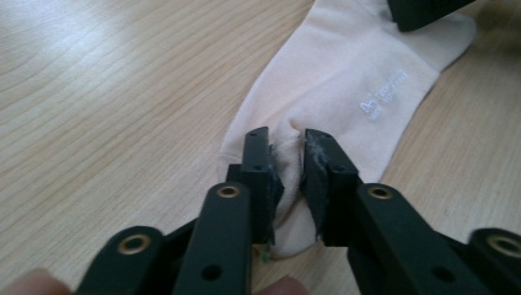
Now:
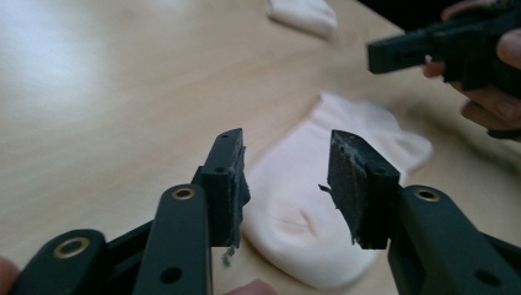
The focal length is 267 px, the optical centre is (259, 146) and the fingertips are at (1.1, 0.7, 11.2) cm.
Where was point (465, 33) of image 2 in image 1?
out of view
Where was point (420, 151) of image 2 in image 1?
[459, 38]
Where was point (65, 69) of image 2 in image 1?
out of view
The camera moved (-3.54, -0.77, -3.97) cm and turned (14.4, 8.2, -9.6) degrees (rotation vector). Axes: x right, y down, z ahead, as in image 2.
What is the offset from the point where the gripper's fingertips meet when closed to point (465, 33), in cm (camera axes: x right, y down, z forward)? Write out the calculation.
Match in image 1: out of view, so can't triangulate
Estimated depth ≈ 18.7 cm
Right of the camera ≈ 14.6 cm
Down from the camera ≈ -8.0 cm
Offset = (right, down, depth) - fingertips = (14.6, -8.0, 18.7) - (1.1, 0.7, 11.2) = (13.5, -8.7, 7.5) cm
Between the fingers? no
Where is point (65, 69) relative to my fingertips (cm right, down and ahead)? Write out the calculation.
Match in image 1: out of view, so can't triangulate
Estimated depth ≈ 16.3 cm
Right of the camera ≈ -12.0 cm
Down from the camera ≈ -4.8 cm
Offset = (right, down, depth) - fingertips = (-12.0, -4.8, 16.3) - (1.1, 0.7, 11.2) = (-13.1, -5.5, 5.1) cm
Between the fingers? no
